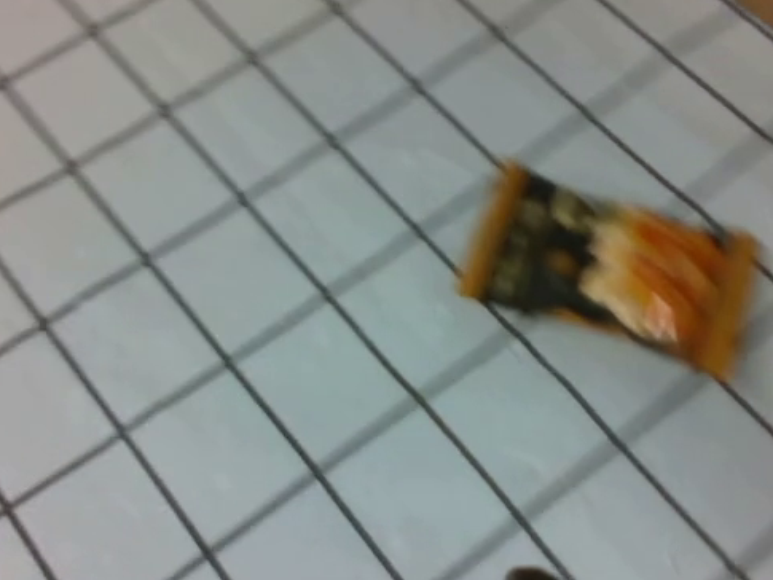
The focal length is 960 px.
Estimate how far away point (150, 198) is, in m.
0.334
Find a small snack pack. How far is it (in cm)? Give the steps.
Position in the image: (627, 271)
Edge pixels: (480, 224), (745, 310)
Span in pixels = sqrt((745 - 480)**2 + (310 - 224)**2) = 279 px
Physical span ~ 8.7 cm
Distance from the camera = focal length * physical span / span in pixels = 960 * 8.7 / 279 = 29.9 cm
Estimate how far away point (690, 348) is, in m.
0.295
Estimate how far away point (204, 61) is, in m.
0.359
